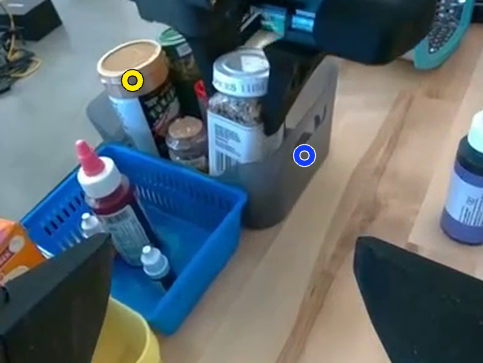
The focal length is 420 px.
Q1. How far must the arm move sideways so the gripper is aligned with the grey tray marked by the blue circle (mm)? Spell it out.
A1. Seventy-two millimetres to the right.

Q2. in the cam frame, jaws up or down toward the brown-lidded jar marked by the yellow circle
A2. Up.

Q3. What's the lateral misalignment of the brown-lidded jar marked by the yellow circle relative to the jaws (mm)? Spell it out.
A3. Sixty-four millimetres to the left.

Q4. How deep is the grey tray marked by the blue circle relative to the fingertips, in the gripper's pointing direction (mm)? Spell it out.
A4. Two hundred fourteen millimetres.

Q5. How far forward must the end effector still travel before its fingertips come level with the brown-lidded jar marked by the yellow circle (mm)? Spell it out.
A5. Two hundred forty-nine millimetres.

